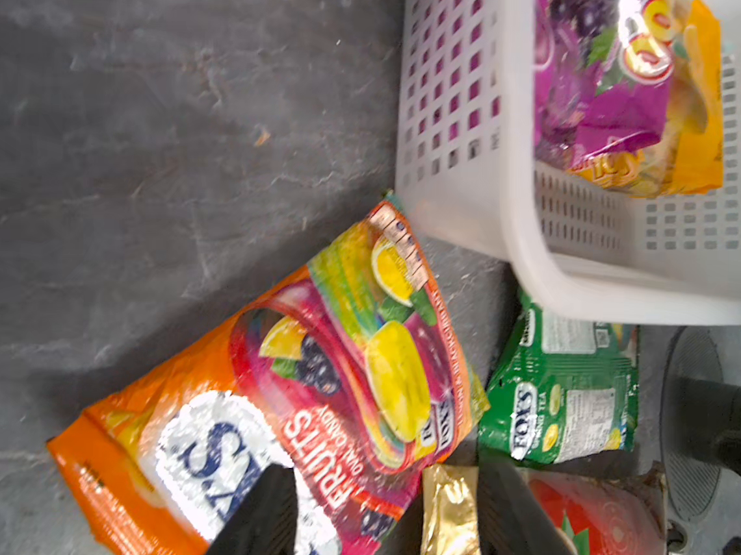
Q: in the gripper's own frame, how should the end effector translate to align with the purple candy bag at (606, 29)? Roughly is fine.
right 121 millimeters, up 78 millimeters
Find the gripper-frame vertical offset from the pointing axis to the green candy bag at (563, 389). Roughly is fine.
down 123 millimeters
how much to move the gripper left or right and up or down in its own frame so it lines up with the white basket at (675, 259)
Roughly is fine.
right 249 millimeters, down 90 millimeters
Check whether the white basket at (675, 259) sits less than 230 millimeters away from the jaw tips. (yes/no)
no
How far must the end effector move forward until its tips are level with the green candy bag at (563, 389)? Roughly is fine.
154 millimeters
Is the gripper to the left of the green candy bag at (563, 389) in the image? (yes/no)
yes
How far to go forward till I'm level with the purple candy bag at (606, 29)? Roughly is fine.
196 millimeters
